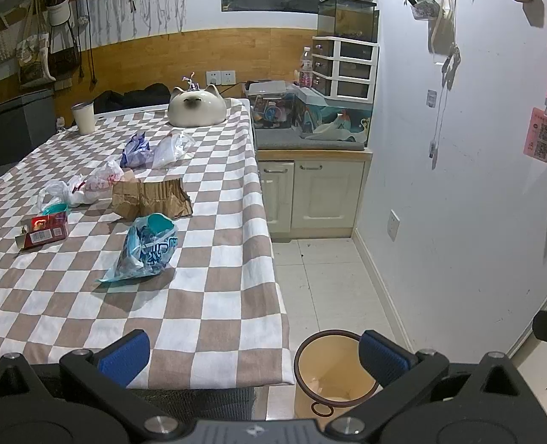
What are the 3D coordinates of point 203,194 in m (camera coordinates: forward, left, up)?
(0.514, 0.115, 0.047)

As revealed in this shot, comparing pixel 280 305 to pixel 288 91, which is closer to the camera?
pixel 280 305

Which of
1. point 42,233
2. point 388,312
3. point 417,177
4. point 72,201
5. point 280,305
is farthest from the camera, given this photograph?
point 388,312

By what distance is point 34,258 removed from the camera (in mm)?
358

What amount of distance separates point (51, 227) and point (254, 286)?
31.8cm

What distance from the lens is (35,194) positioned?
53.8 centimetres

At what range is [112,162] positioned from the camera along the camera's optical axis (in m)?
0.467

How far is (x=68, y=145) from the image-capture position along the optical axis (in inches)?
32.52

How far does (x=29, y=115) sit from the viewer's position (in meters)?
1.331

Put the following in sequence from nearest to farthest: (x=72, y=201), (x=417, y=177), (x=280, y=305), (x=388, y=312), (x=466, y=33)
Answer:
(x=280, y=305) < (x=72, y=201) < (x=466, y=33) < (x=417, y=177) < (x=388, y=312)

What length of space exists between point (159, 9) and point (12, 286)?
5.844ft

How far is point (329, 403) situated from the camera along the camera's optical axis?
0.685 metres

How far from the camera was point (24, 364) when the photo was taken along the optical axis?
0.066 metres

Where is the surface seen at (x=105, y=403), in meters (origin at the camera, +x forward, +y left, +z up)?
(0.059, 0.041, -0.043)

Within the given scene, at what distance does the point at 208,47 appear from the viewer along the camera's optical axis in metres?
1.616

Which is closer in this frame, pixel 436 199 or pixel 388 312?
pixel 436 199

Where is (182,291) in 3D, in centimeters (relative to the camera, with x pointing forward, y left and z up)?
(32.0, 9.6, -7.2)

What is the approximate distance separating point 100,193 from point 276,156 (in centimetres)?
101.0

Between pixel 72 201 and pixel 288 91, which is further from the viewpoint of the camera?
pixel 288 91

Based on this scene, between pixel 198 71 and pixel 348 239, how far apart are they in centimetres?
129.3

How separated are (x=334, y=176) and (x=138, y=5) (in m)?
1.493

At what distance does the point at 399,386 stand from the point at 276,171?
4.591 feet

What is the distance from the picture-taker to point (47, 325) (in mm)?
263
